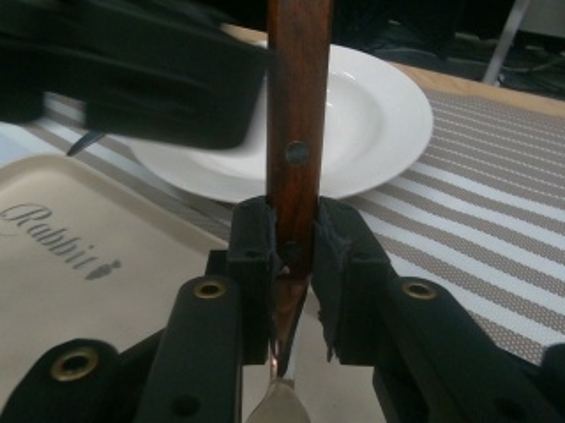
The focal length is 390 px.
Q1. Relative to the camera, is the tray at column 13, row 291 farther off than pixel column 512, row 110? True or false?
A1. false

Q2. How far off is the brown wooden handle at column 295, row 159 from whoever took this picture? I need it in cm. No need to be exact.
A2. around 8 cm

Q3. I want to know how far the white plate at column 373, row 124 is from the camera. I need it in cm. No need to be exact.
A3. around 28 cm

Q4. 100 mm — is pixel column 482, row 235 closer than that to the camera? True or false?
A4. false

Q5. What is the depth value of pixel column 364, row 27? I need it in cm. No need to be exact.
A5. around 174 cm

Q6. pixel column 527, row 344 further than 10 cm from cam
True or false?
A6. true

